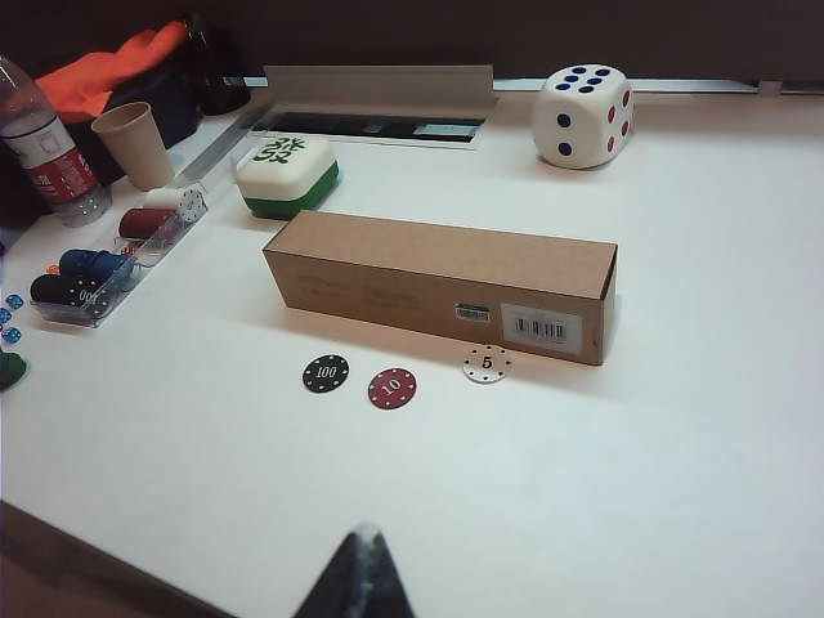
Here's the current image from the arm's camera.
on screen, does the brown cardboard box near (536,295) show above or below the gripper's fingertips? above
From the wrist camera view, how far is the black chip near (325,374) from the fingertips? 39.3 cm
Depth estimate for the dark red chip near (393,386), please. 45.8 cm
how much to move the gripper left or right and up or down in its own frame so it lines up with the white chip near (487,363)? right 5.6 cm; down 19.5 cm
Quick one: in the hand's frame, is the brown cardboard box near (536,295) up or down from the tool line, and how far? down 12.9 cm
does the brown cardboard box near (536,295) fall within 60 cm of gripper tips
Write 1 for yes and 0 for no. 1
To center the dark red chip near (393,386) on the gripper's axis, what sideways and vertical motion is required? left 1.8 cm; down 21.1 cm
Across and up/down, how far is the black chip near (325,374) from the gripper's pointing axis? left 7.6 cm; down 21.7 cm
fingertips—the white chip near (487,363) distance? 36.8 cm
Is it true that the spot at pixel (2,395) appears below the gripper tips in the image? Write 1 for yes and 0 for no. 0
